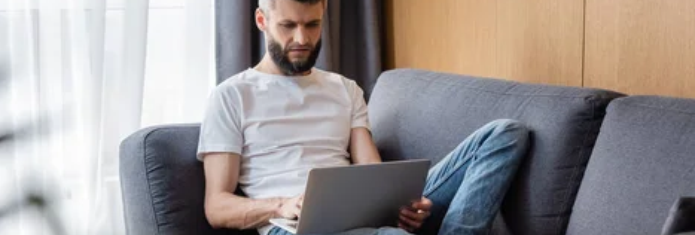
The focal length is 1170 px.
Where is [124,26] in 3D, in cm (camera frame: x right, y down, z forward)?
(-70, -29, 367)

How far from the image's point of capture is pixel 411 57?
3.96 meters

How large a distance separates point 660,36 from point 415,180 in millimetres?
695

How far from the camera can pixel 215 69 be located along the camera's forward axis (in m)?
3.87

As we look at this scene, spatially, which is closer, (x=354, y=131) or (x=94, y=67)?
(x=354, y=131)

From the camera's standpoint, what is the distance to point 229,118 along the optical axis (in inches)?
108

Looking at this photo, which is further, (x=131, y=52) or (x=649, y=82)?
(x=131, y=52)

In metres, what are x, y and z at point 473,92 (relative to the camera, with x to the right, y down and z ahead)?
(0.31, -0.06, 2.82)

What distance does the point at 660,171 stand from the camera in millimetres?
2161

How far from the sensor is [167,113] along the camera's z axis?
12.7ft

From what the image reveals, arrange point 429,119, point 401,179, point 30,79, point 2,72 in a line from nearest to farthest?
1. point 2,72
2. point 401,179
3. point 429,119
4. point 30,79

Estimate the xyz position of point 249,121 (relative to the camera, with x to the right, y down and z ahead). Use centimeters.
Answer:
(-23, 1, 278)

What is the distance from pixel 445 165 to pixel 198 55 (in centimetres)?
145

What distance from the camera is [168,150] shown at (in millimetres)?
2759

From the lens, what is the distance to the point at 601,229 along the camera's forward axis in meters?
2.25

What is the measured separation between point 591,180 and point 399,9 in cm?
178

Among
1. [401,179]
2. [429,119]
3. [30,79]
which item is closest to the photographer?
[401,179]

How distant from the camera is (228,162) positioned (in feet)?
8.83

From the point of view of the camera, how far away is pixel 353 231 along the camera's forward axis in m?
2.44

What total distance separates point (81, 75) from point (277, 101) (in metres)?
1.06

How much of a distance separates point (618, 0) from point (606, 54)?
5.5 inches

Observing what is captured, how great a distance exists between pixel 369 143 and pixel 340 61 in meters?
1.21

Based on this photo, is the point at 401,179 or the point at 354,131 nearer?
the point at 401,179
